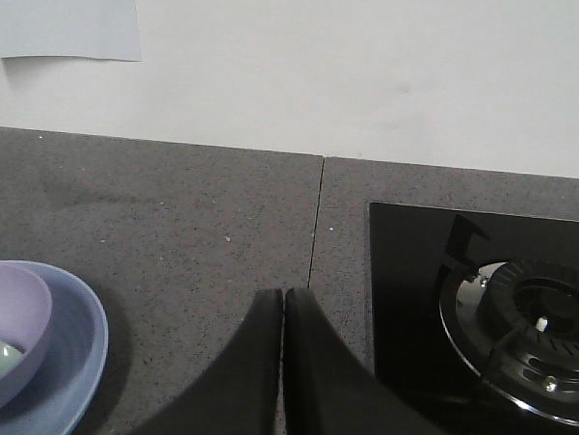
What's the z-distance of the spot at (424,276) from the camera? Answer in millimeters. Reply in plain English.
It's about 479 mm away.
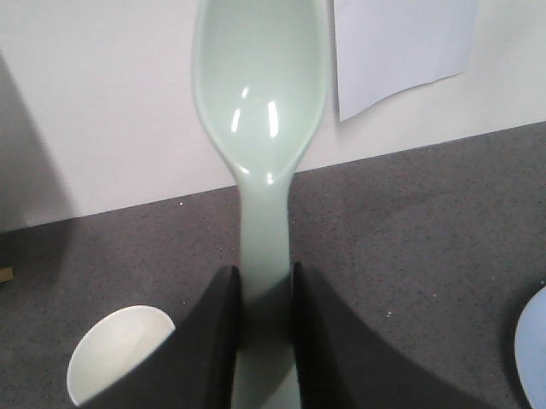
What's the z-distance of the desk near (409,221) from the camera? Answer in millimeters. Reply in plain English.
It's about 570 mm away.
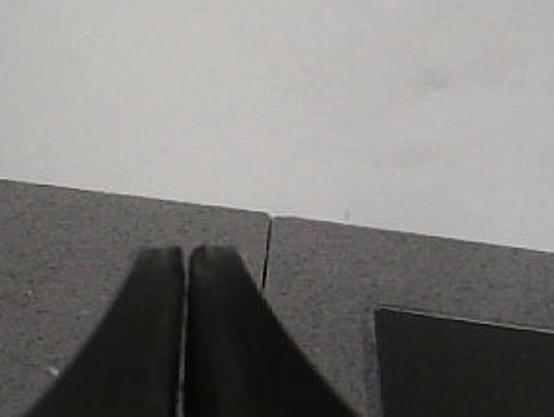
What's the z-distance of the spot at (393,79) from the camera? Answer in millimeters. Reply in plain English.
It's about 588 mm away.
